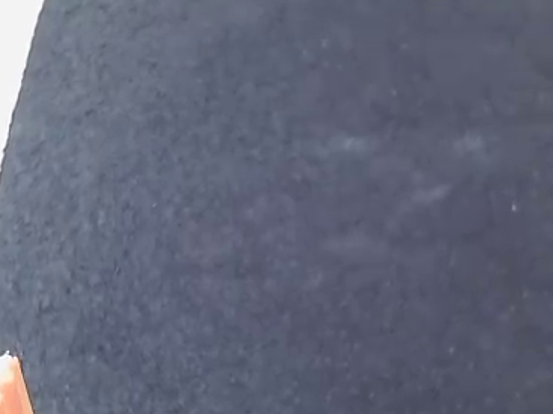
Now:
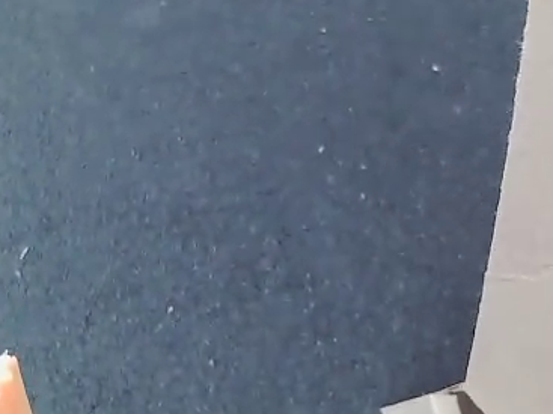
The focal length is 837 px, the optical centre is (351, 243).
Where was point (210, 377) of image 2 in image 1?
out of view
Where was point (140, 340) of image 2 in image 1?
out of view
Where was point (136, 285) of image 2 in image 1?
out of view
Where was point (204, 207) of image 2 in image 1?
out of view
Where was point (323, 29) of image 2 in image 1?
out of view
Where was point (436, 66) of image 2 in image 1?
out of view
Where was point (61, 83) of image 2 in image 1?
out of view
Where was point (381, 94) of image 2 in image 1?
out of view
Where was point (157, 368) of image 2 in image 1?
out of view
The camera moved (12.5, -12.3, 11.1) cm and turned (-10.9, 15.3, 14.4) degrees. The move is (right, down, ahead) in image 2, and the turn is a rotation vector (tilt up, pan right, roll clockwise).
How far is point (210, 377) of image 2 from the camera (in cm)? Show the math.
In image 1: out of view, so can't triangulate
Depth ~ 26.8 cm
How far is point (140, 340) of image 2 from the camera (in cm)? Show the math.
In image 1: out of view, so can't triangulate
Depth ~ 26.8 cm
